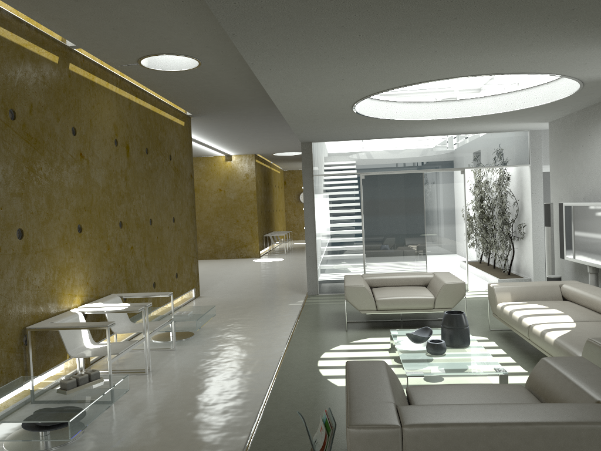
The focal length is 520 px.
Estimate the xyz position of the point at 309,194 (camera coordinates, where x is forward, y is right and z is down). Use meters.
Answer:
(9.20, 0.15, -0.54)

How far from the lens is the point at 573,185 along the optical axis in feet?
23.8

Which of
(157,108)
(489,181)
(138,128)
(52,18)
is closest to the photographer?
(52,18)

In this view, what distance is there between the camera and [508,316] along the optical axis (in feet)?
17.6

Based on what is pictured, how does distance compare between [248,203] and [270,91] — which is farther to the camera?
[248,203]

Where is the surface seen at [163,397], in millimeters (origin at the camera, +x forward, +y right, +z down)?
(4452, -1172, 1468)

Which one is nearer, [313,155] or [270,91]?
[270,91]

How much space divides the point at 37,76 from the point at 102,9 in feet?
3.07

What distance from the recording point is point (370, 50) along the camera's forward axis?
384cm

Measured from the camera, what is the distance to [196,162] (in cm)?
1660

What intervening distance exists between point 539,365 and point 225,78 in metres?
5.22

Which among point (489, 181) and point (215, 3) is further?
point (489, 181)

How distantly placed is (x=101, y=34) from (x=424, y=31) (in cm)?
317

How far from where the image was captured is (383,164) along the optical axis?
9.07 metres

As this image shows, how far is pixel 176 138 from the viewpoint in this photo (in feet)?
28.4

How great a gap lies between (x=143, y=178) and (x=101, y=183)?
1.28 meters

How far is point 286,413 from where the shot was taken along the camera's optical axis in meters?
3.98

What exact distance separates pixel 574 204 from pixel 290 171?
18.2 m

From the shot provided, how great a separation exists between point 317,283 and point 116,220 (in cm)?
406

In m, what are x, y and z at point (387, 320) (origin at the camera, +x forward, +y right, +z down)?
(6.93, 1.16, 1.27)

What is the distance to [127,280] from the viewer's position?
649 cm

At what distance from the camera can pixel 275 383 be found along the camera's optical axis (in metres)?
4.68

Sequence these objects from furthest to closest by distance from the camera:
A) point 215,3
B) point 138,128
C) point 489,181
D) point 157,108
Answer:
point 489,181
point 157,108
point 138,128
point 215,3
